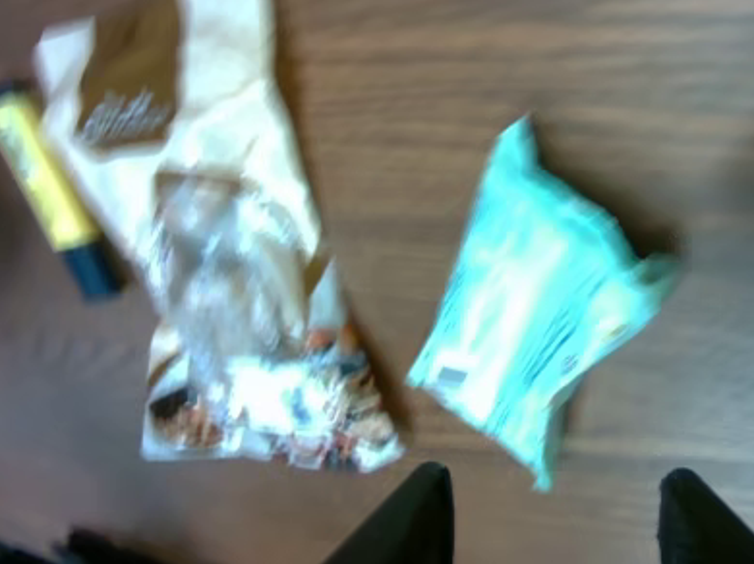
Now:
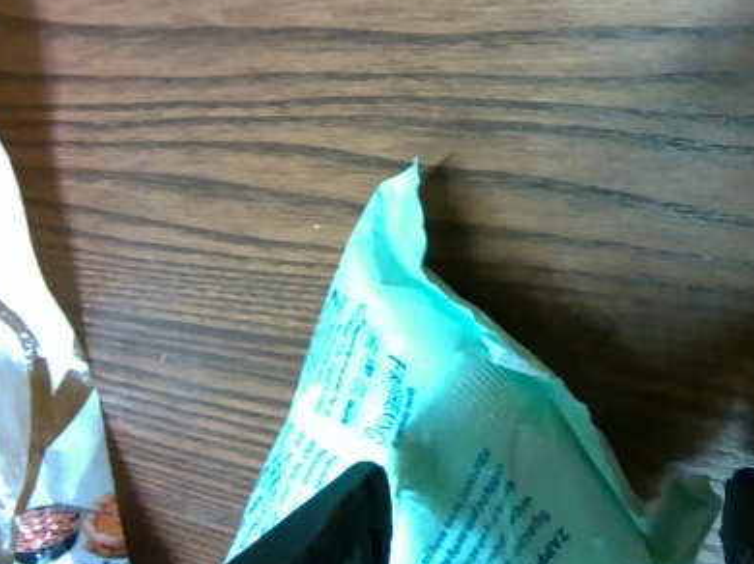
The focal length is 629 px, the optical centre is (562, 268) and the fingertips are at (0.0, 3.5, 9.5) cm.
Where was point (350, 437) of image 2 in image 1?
[498, 259]
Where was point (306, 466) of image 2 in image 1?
[475, 277]
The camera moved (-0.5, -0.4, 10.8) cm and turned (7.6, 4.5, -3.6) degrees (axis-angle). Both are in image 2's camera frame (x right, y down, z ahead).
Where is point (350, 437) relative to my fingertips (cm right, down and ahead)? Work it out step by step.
Same point in image 1: (498, 259)
Lens distortion: small
With the camera's turn undone = (498, 259) rotated by (-7.6, -4.5, 3.6) degrees = (445, 337)
Parallax in y = 337 - 437 = -100 px
Pixels from centre = 337 - 268 = 69 px
Depth = (focal length * move down - pixels from centre * move ahead) / parallax = (629 * (-0.4) - 69 * 10.8) / (-100) = (-251.6 - 745.2) / (-100) = -996.8 / (-100) = 10.0 cm
Right of the camera = (x - centre x) * depth / focal length = (350 - 562) * 10.0 / 629 = -3.4 cm
Down from the camera = (y - centre y) * depth / focal length = (437 - 268) * 10.0 / 629 = 2.7 cm
Offset = (right, down, depth) - fingertips = (-3.4, 2.7, 10.0) - (0.0, 3.5, 9.5) = (-3.4, -0.8, 0.5) cm
If I closed now, would that point be between the fingertips? maybe
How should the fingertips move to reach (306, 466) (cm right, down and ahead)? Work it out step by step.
Same point in image 1: (475, 277)
Lens distortion: small
With the camera's turn undone = (475, 277) rotated by (-7.6, -4.5, 3.6) degrees = (420, 355)
Parallax in x = 420 - 306 = 114 px
Pixels from centre = 420 - 562 = -142 px
Depth = (focal length * move right - pixels from centre * move ahead) / parallax = (629 * (-0.5) - (-142) * 10.8) / 114 = (-314.5 - (-1533.6)) / 114 = 1219.1 / 114 = 10.7 cm
Right of the camera = (x - centre x) * depth / focal length = (306 - 562) * 10.7 / 629 = -4.4 cm
Down from the camera = (y - centre y) * depth / focal length = (466 - 268) * 10.7 / 629 = 3.4 cm
Offset = (right, down, depth) - fingertips = (-4.4, 3.4, 10.7) - (0.0, 3.5, 9.5) = (-4.4, -0.1, 1.2) cm
If I closed now, would that point be between the fingertips? maybe
